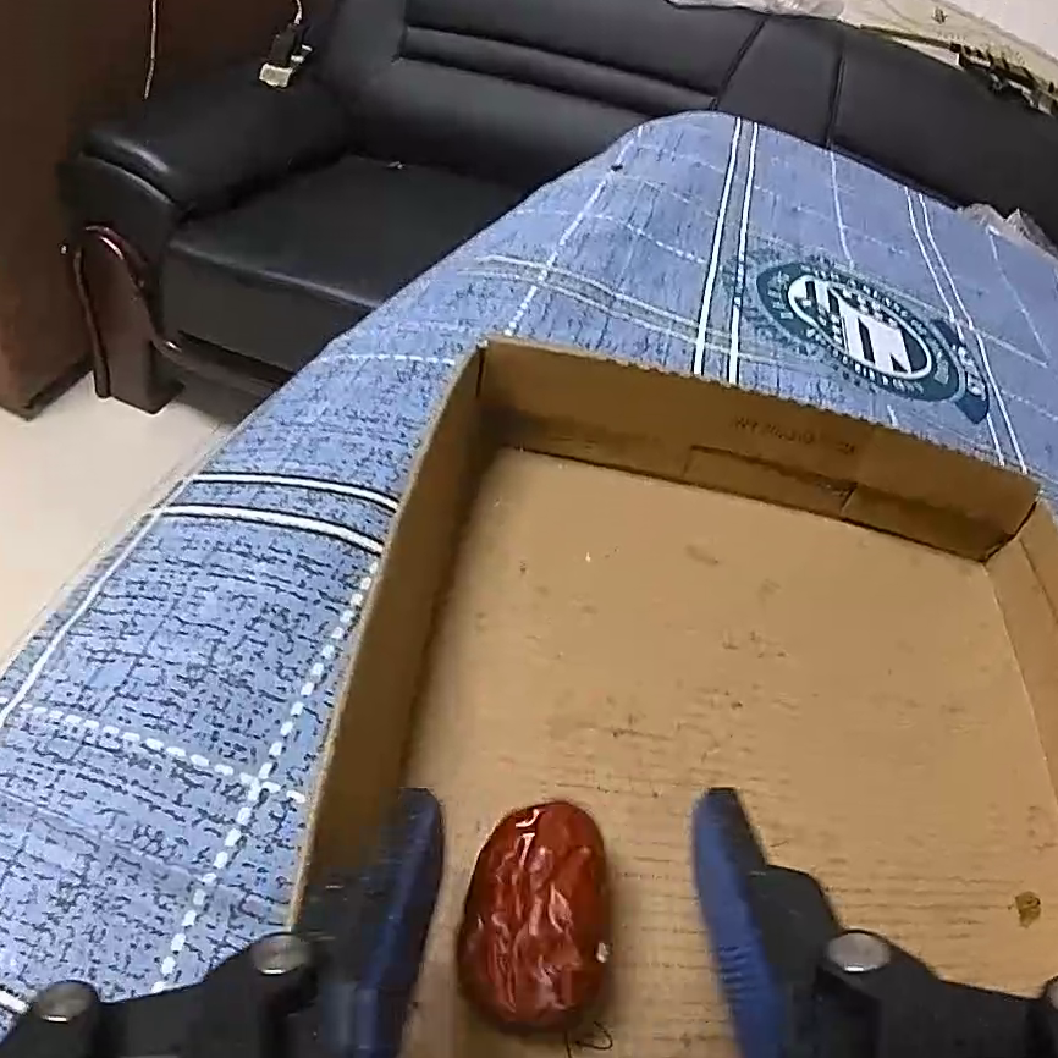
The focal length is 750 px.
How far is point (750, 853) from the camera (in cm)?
10.2
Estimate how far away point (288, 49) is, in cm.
107.5
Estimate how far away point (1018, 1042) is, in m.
0.059
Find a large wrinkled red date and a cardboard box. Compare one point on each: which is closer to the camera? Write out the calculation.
Large wrinkled red date: at (536, 901), depth ≈ 12.4 cm
Cardboard box: at (645, 587), depth ≈ 20.8 cm
Comparison: 12.4 < 20.8
Closer: large wrinkled red date
